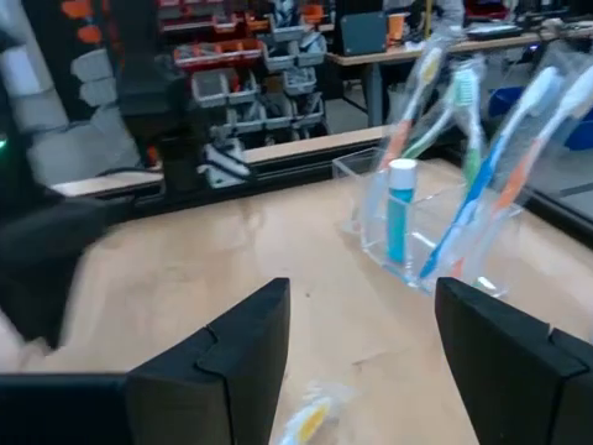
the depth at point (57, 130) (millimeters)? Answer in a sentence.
The camera depth at point (57, 130) is 3773 millimetres.
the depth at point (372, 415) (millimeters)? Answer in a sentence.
The camera depth at point (372, 415) is 241 millimetres.
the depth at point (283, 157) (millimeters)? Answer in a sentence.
The camera depth at point (283, 157) is 595 millimetres.
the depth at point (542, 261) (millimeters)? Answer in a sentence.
The camera depth at point (542, 261) is 345 millimetres.
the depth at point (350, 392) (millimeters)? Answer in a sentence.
The camera depth at point (350, 392) is 258 millimetres.
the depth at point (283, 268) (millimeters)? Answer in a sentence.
The camera depth at point (283, 268) is 387 millimetres.
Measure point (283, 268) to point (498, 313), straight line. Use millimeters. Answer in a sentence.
The distance from point (283, 268) to point (498, 313) is 314 millimetres.
